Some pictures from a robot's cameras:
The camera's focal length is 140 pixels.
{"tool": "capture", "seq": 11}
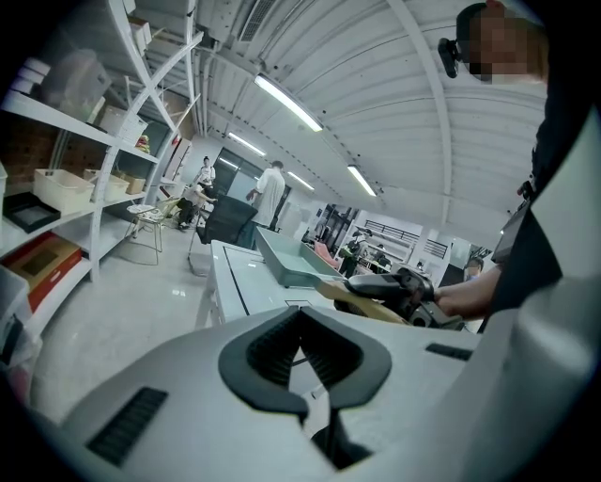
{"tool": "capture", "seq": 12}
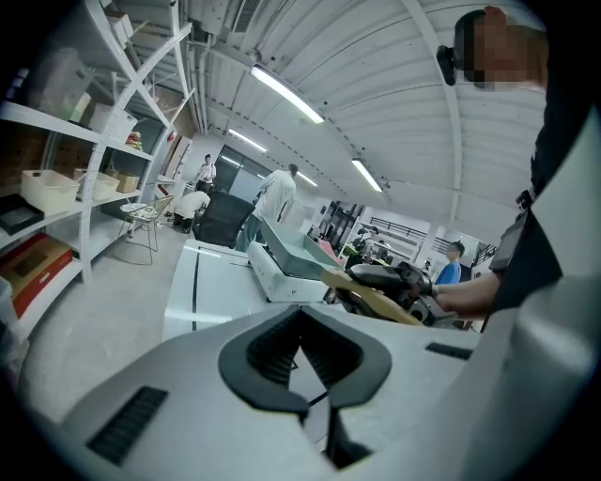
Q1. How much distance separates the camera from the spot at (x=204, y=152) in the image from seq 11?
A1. It's about 3.87 m away.

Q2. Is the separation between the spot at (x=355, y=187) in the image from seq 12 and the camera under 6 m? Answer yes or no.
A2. Yes.

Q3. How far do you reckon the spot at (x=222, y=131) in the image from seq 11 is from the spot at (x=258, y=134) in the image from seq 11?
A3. About 1.63 m apart.

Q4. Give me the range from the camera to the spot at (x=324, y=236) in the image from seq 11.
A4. I'd estimate 4.90 m.

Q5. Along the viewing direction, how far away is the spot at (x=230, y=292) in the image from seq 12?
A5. Roughly 0.31 m.

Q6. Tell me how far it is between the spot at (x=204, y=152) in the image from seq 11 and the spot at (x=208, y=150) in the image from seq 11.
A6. It comes to 0.14 m.

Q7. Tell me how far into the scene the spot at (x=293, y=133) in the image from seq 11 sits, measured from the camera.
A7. Approximately 2.82 m.

